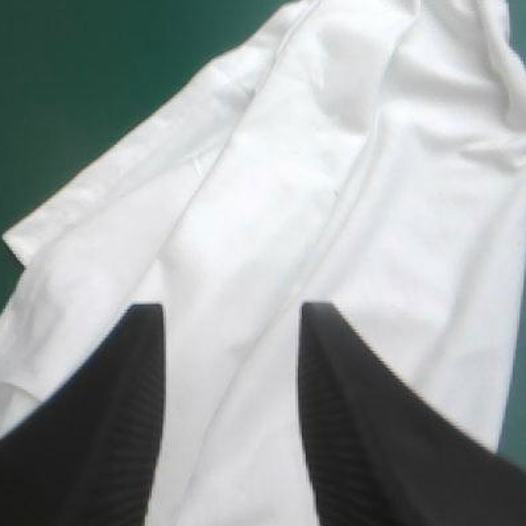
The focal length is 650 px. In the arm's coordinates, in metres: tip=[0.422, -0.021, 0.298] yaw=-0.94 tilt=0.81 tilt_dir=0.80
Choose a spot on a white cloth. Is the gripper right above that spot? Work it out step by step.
White cloth: at (347, 162)
Going straight down, the gripper lands at: (319, 425)
Offset right in the picture: about 0.027 m
Offset up in the picture: about 0.132 m
Picture right, in the arm's axes = (cos(yaw), sin(yaw)) = (cos(-0.94), sin(-0.94)) = (0.590, -0.808)
Picture up, in the arm's axes = (-sin(yaw), cos(yaw)) = (0.808, 0.590)
Move = offset right * picture right + offset up * picture up = 0.027 * (0.590, -0.808) + 0.132 * (0.808, 0.590) = (0.123, 0.056) m
Goal = tip + move = (0.422, -0.021) + (0.123, 0.056) = (0.545, 0.035) m
Length of the move = sqrt(0.123^2 + 0.056^2) = 0.135 m
Lined up (within 0.02 m)? 0.135 >= 0.02, so no
